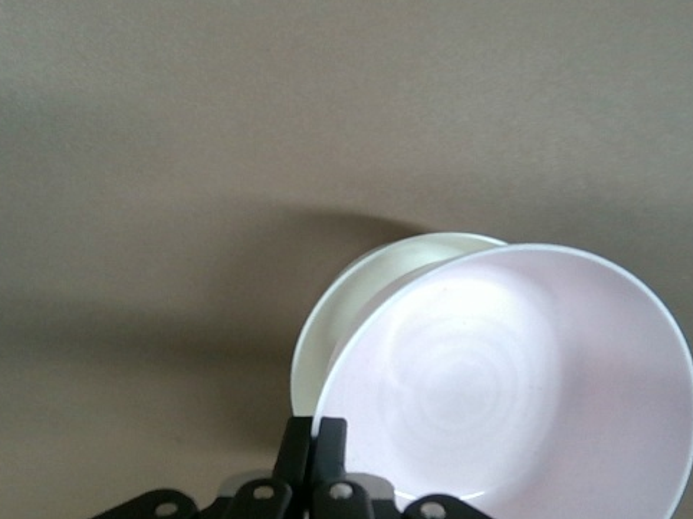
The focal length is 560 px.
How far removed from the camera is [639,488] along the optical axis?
166 mm

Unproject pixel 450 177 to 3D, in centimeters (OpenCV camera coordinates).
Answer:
(4.5, -3.5, 23.8)

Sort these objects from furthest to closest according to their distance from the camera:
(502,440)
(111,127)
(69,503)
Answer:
1. (69,503)
2. (111,127)
3. (502,440)

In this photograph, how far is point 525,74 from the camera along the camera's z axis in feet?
0.766

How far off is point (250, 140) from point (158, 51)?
0.048m

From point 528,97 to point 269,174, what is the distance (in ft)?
0.375

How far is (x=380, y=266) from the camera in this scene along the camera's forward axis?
0.746 ft

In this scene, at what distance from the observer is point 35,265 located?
224 millimetres

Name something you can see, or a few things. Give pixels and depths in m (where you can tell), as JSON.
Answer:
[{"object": "pink bowl", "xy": [512, 393], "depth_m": 0.195}, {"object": "white bowl", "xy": [335, 321]}]

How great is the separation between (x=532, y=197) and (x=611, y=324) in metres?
0.086

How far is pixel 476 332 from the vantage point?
0.631ft

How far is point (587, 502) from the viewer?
6.89 inches

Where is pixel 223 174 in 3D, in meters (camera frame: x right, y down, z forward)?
(-0.050, -0.034, 0.226)

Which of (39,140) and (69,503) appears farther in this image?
(69,503)

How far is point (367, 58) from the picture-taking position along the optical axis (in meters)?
0.224

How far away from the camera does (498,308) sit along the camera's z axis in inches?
7.47

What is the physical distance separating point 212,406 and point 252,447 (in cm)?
2.7

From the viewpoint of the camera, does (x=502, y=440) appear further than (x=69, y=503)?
No
